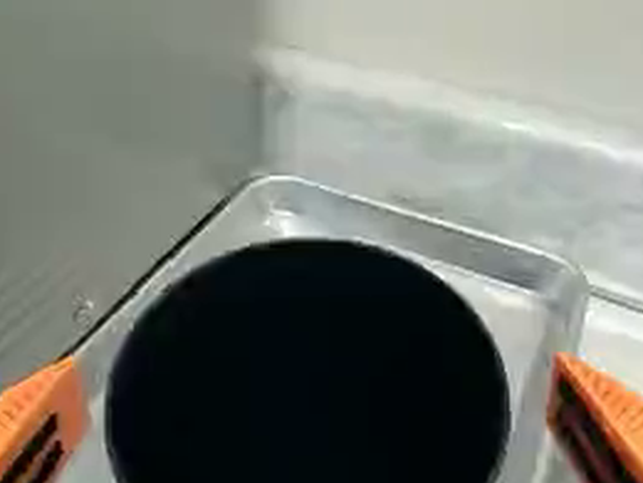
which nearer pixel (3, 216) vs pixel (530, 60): Pixel (3, 216)
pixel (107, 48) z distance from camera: 26.0 cm
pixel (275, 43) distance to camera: 44.4 cm
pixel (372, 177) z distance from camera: 43.5 cm
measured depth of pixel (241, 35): 35.9 cm
